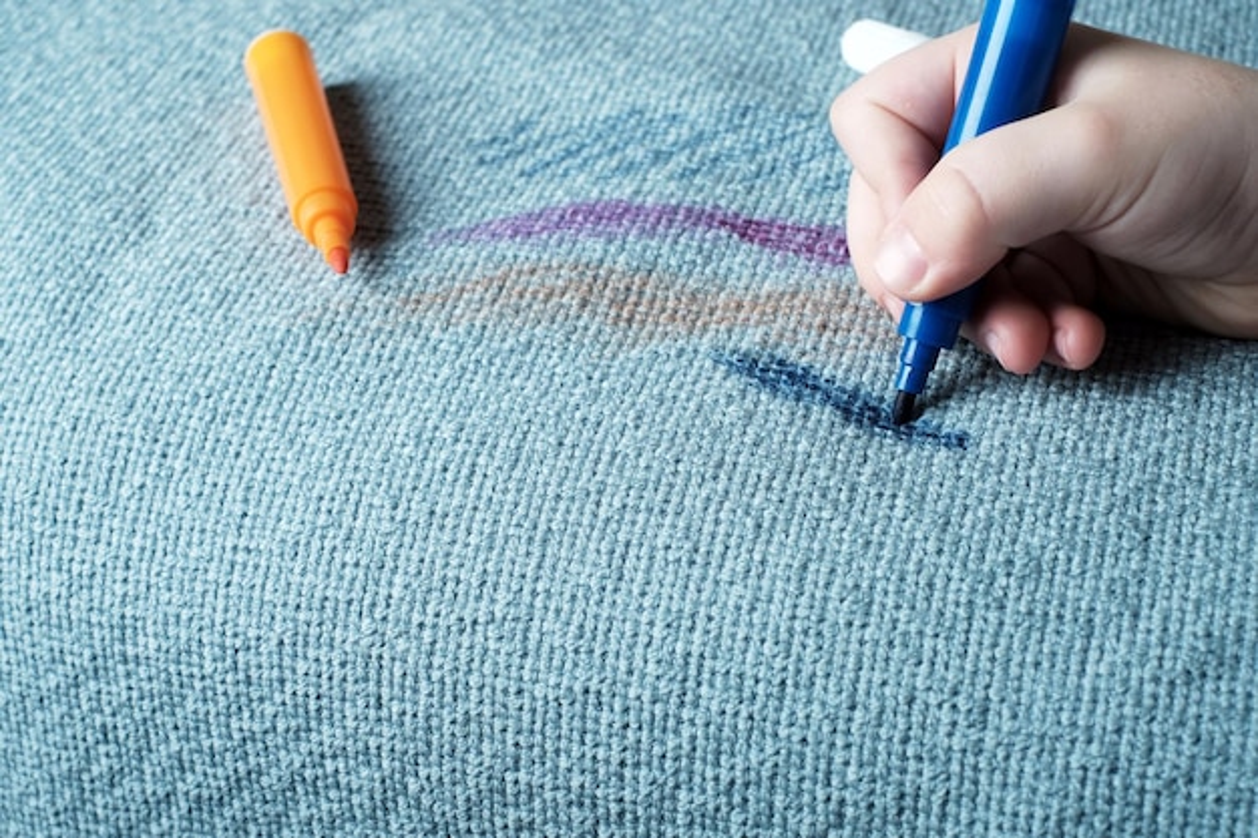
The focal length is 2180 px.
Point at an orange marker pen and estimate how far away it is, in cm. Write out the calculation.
Pixel: (304, 143)
Edges: (270, 33), (344, 272)
Size in pixels = sqrt((344 - 270)^2 + (272 - 33)^2) = 250 px
True size: about 5.0 cm
Distance = focal length * true size / size in pixels = 2180 * 5.0 / 250 = 43.6 cm
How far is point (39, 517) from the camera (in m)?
0.391
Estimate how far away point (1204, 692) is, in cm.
35.1
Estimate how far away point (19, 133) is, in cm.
45.0
